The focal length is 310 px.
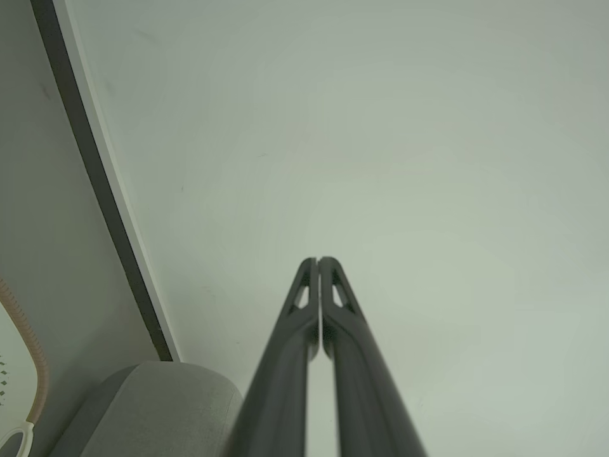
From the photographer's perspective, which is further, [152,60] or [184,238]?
[184,238]

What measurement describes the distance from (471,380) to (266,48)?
1034 mm

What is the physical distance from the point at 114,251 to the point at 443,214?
0.76 m

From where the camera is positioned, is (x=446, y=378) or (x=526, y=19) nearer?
(x=526, y=19)

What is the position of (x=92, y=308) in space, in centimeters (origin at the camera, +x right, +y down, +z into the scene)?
(-46.3, 17.5, 66.4)

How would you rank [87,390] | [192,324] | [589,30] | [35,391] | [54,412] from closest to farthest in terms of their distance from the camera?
[35,391] < [589,30] < [54,412] < [87,390] < [192,324]

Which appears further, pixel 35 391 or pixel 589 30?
pixel 589 30

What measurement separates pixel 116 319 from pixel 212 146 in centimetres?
49.1

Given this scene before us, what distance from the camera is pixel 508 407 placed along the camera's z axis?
96.4 cm

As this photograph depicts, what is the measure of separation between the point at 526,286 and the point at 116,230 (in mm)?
989

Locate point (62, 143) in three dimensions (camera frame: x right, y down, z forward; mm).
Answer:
(-463, -164, 593)

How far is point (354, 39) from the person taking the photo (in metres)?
0.52

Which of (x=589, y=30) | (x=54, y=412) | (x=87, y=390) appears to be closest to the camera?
(x=589, y=30)

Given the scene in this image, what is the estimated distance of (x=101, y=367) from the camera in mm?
682

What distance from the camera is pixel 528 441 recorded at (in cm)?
106.0

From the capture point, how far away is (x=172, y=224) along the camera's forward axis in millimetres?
706

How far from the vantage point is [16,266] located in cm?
49.6

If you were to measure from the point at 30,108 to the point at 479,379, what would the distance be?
1267 millimetres

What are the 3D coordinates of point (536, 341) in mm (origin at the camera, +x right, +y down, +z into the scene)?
(649, 314, 812)

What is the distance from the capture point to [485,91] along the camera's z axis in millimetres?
539

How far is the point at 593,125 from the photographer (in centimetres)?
54.6

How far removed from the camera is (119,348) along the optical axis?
2.463 feet

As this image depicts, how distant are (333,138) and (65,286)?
1.961 ft
